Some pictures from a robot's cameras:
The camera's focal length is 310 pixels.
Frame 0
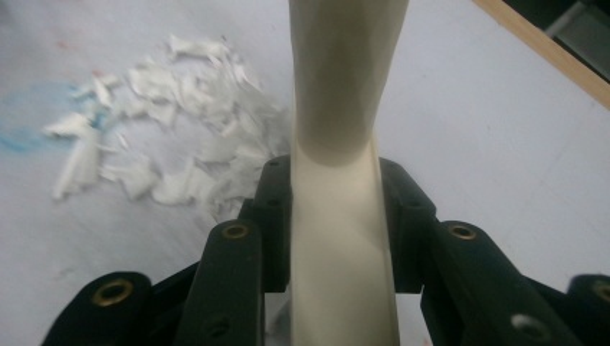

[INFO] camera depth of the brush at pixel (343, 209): 3 in
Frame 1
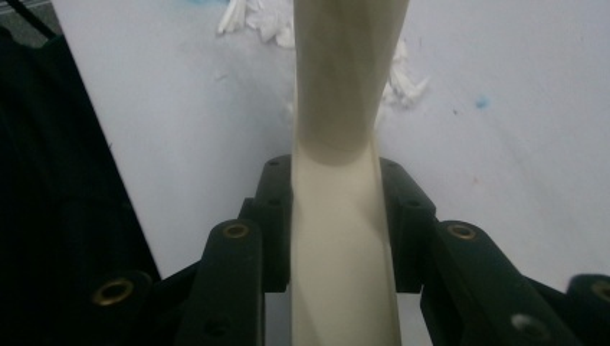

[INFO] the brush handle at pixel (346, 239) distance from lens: 3 in
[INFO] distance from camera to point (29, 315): 6 in
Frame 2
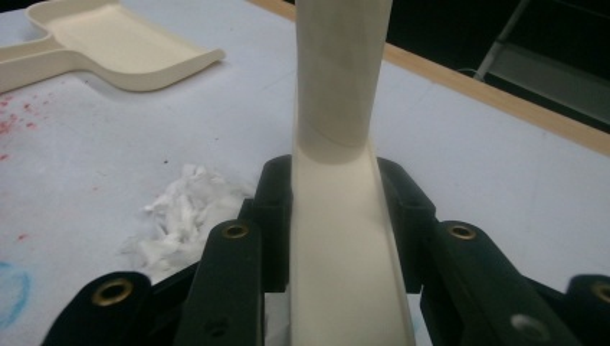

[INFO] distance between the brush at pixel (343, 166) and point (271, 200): 1 in
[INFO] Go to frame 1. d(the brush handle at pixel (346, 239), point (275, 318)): 3 in
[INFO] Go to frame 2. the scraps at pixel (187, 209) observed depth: 7 in
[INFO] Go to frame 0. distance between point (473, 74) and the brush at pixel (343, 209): 10 in
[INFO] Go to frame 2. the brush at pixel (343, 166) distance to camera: 4 in
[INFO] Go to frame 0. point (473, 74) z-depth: 11 in
